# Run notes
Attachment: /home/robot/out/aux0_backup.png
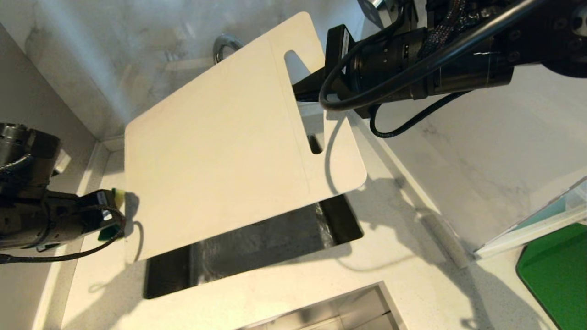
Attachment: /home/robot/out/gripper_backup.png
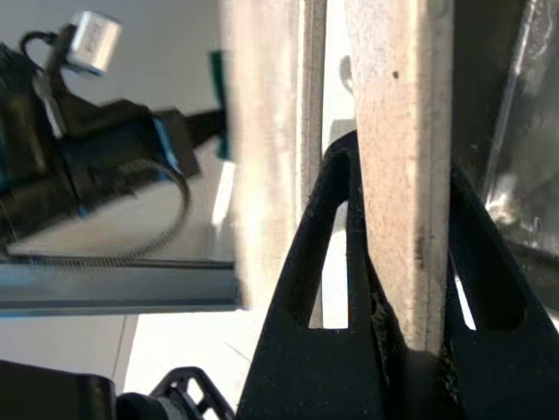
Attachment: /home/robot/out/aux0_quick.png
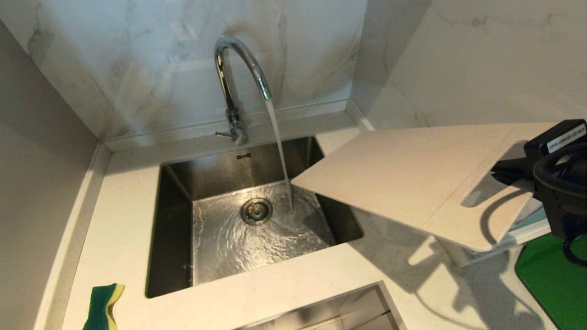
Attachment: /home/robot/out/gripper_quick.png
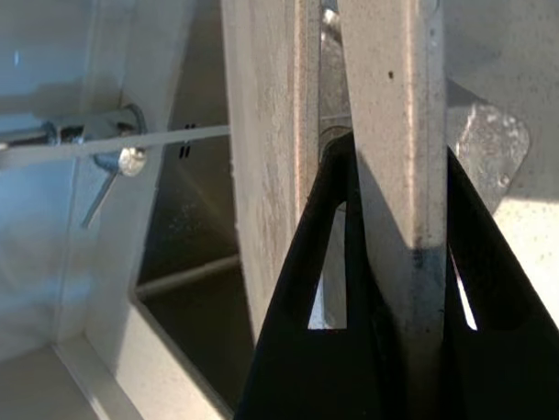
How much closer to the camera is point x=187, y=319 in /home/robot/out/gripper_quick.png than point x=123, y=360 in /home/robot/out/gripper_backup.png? 169.6 centimetres.
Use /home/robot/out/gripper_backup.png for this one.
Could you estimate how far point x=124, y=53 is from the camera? Around 64.2 centimetres.
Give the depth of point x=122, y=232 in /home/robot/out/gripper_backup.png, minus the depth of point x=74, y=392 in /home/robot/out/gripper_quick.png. -26.8 centimetres.
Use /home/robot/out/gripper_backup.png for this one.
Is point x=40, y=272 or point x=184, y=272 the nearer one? Point x=40, y=272.
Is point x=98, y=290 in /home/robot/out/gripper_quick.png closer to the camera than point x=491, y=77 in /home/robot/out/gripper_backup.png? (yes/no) No.
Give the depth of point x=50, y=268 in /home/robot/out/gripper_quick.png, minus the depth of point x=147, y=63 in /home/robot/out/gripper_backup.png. 28.1 centimetres.
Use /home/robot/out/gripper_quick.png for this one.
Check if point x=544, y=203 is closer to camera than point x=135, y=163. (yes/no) Yes.
